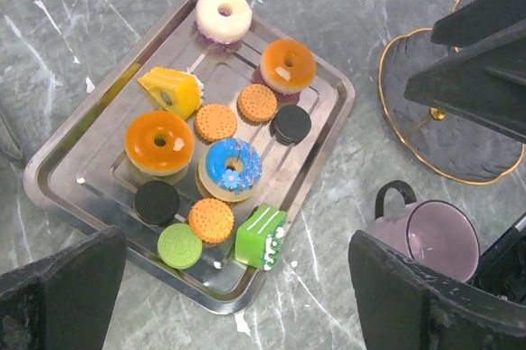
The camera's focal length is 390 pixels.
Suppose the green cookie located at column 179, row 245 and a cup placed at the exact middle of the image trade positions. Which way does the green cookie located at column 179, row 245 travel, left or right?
Right.
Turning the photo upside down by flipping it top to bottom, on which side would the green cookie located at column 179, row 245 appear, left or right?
Left.
